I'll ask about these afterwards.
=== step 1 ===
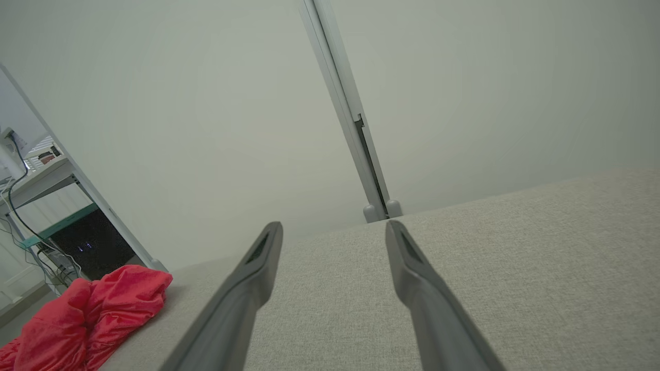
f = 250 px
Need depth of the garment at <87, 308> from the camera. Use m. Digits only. 0.376
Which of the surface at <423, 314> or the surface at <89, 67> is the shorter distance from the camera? surface at <423, 314>
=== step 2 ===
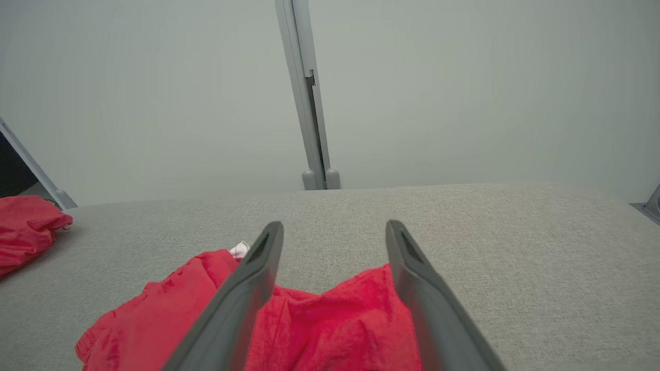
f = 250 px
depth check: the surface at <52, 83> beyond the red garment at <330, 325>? Yes
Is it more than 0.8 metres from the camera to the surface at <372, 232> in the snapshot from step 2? No
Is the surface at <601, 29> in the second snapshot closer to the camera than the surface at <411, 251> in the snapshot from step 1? No
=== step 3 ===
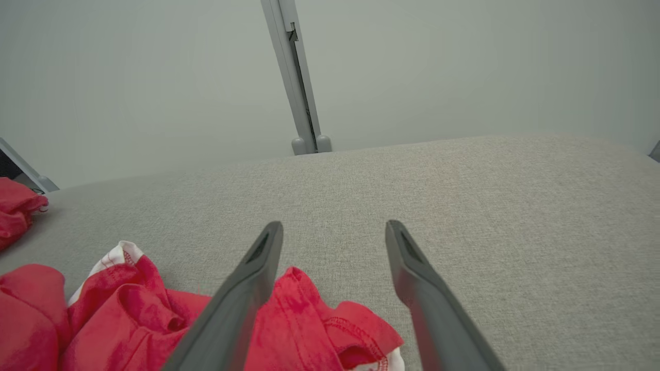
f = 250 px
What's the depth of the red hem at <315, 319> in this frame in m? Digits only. 0.134
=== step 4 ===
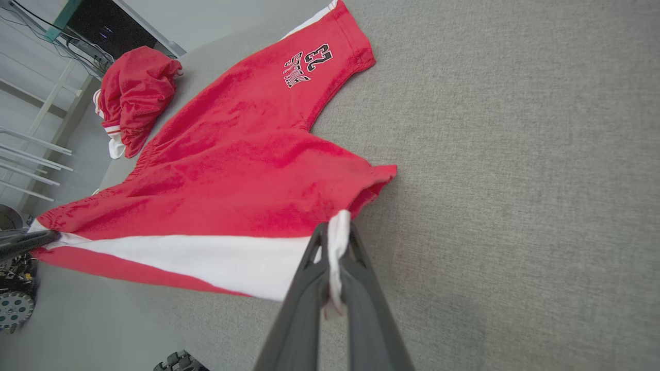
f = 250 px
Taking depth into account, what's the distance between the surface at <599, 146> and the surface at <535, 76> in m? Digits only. 0.065
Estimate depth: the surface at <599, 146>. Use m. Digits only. 0.142
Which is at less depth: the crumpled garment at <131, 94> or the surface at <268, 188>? surface at <268, 188>
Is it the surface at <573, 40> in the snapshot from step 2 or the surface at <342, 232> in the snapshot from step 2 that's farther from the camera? surface at <573, 40> in the snapshot from step 2
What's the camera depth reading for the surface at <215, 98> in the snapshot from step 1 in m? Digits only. 0.689
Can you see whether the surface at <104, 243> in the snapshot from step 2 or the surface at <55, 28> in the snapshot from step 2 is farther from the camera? surface at <55, 28> in the snapshot from step 2
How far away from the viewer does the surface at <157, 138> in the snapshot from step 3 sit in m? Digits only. 0.726
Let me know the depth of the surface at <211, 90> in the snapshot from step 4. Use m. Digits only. 0.312
